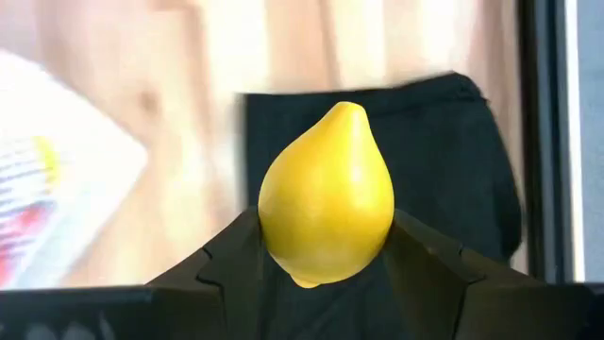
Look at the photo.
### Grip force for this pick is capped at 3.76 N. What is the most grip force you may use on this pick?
3.76 N

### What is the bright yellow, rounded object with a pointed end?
A lemon

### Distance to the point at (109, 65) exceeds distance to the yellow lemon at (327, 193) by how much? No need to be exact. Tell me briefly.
Something like 6 in.

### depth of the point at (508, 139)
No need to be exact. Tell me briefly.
Roughly 9 in.

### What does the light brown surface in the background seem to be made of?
Wood

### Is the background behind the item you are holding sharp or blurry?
Blurry

